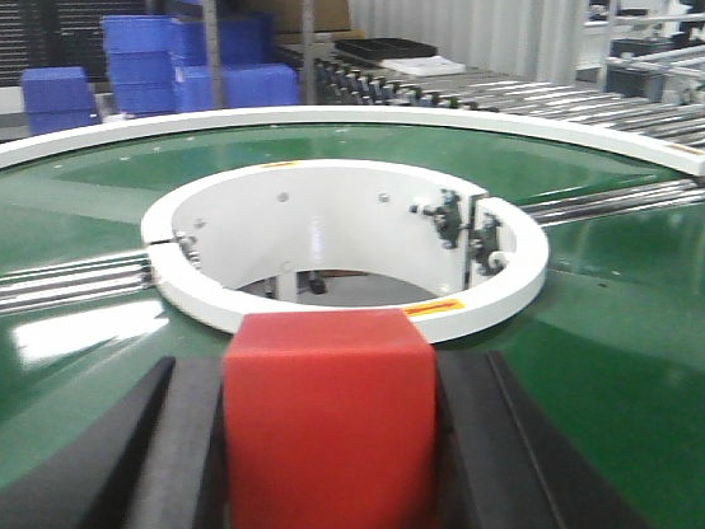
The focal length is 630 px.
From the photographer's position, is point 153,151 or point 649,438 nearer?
point 649,438

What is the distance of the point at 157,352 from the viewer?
70.2cm

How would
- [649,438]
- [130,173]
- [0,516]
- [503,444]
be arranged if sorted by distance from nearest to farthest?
[0,516] < [503,444] < [649,438] < [130,173]

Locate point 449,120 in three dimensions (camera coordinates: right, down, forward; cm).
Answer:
(26.0, -38.7, 168.0)

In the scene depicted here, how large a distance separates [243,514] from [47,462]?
0.04 m

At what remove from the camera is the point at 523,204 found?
3.767ft

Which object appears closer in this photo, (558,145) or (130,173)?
(130,173)

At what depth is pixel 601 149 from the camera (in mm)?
1468

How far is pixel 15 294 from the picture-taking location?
822mm

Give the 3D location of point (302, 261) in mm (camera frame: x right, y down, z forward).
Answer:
(-105, -6, 1305)

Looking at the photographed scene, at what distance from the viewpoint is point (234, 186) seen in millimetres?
1172

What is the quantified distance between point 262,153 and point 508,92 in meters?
1.25

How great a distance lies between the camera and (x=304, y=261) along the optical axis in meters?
1.31

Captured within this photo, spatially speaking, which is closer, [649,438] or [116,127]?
[649,438]

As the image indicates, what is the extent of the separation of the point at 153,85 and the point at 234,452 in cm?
357.6

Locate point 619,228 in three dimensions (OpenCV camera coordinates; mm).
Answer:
(438, -60, 1056)

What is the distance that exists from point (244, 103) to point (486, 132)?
1.25 meters

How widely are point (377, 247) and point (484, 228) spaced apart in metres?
0.31

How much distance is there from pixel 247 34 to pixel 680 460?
2.99 metres

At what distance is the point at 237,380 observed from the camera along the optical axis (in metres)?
0.10

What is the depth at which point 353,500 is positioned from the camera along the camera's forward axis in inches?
4.45

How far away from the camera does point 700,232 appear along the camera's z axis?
40.84 inches

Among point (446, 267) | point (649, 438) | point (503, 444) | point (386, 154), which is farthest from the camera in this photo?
point (386, 154)
